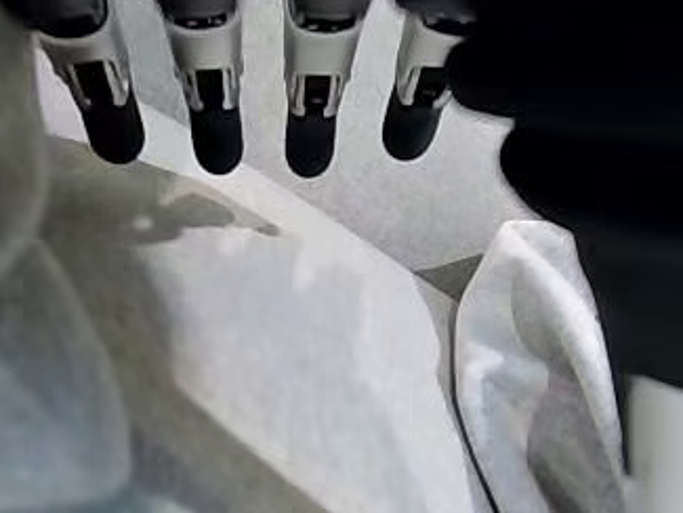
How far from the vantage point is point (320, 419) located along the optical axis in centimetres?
12.5

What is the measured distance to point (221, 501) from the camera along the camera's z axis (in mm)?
101

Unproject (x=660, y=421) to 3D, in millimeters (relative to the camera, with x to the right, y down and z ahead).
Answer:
(35, 18, 73)

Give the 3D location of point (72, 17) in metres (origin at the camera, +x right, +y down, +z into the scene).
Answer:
(-0.039, -0.034, 0.096)

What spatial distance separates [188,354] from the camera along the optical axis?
0.383 feet

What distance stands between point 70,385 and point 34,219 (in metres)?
0.025

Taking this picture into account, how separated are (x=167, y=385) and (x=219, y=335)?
0.054 feet

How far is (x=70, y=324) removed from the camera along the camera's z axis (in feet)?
0.326

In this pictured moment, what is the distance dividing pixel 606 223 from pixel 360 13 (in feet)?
0.213

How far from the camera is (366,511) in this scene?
0.119m

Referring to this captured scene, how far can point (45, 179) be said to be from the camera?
0.327 ft

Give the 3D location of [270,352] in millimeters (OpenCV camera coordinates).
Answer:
(-14, 19, 129)

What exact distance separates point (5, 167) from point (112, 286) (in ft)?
0.116

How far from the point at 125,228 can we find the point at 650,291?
9.5 cm

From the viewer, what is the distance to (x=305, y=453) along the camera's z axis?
119mm

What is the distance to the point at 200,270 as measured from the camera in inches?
5.23

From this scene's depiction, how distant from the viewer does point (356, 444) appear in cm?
12.8

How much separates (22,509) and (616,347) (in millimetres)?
75
